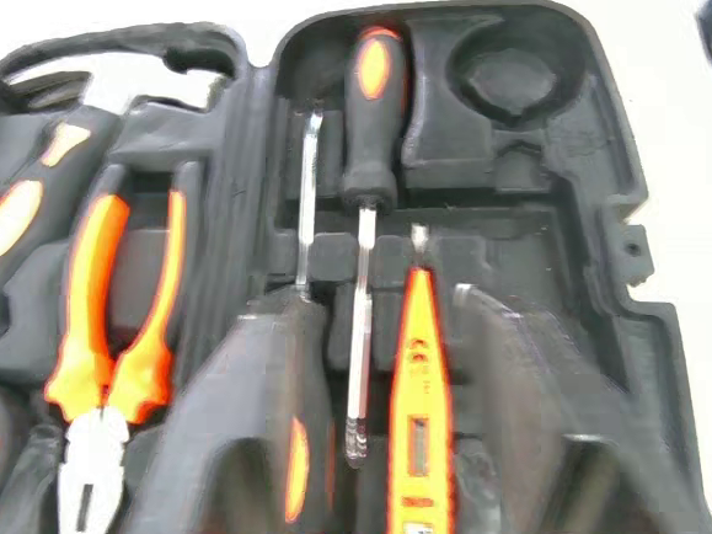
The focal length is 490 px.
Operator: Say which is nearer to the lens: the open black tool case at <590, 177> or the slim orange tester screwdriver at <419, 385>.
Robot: The nearer one is the slim orange tester screwdriver.
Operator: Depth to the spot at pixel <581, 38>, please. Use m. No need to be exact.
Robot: The depth is 0.20 meters.
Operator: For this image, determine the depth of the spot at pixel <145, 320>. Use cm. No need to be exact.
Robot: About 18 centimeters from the camera.
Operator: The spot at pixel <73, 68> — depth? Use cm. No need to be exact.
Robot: Depth: 23 centimeters.
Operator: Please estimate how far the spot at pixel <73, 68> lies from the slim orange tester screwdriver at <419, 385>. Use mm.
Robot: Around 220 millimeters.
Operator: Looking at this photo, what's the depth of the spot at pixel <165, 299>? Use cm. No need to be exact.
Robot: The camera is 17 centimeters from the spot at pixel <165, 299>.
